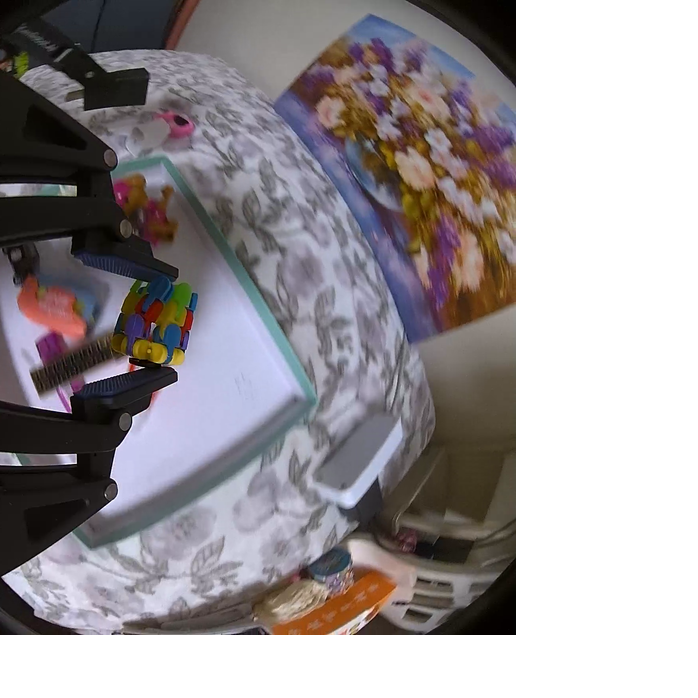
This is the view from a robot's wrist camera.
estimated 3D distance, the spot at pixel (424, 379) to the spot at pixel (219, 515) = 37.5 cm
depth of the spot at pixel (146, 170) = 21.3 cm
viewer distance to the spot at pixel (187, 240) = 22.1 cm
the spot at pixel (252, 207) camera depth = 26.7 cm
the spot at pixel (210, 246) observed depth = 21.8 cm
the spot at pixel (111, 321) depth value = 17.6 cm
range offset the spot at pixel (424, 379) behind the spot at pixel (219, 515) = 15.6 cm
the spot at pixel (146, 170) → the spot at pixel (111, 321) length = 16.5 cm
